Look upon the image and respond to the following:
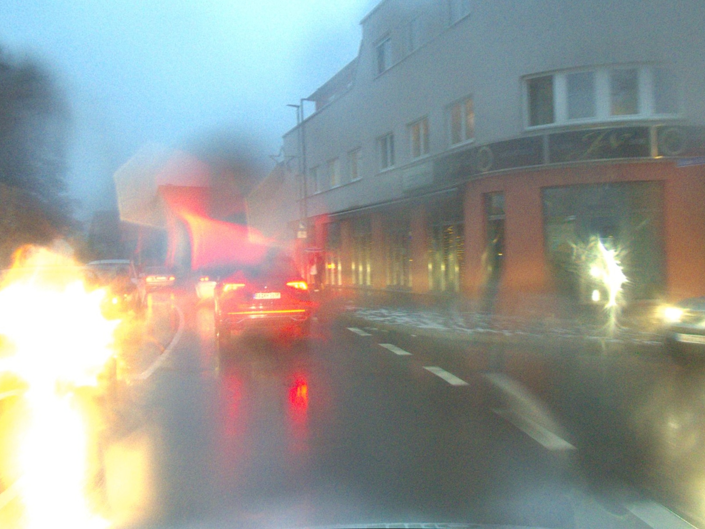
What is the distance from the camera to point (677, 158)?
15138 mm

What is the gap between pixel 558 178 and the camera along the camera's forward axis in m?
18.0

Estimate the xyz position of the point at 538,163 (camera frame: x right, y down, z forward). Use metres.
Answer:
(4.85, -2.50, 18.32)

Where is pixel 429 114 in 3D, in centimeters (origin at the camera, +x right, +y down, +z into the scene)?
(251, -469, 2320)

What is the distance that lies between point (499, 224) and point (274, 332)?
29.4 ft

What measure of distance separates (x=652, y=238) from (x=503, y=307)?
4648 millimetres

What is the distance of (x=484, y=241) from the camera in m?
20.1

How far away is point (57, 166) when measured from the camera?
53410 mm

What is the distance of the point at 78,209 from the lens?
54424mm

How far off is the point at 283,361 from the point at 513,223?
27.8 ft

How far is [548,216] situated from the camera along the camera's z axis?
1838 centimetres

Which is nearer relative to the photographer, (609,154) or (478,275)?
(609,154)

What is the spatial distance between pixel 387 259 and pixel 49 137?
34752 mm

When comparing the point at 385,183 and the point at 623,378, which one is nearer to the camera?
the point at 623,378

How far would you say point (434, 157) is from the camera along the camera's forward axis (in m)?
22.7

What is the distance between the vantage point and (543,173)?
719 inches

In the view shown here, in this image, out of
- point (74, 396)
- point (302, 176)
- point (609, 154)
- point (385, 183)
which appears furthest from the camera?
point (302, 176)

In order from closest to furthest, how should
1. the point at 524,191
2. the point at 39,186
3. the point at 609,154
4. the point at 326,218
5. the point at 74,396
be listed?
1. the point at 74,396
2. the point at 609,154
3. the point at 524,191
4. the point at 326,218
5. the point at 39,186

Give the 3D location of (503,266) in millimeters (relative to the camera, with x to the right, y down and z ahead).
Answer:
(4156, 41, 19375)

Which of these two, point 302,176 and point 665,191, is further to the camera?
point 302,176

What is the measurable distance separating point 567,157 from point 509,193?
188cm

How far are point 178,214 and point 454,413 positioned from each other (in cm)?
6067

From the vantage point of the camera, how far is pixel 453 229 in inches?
867
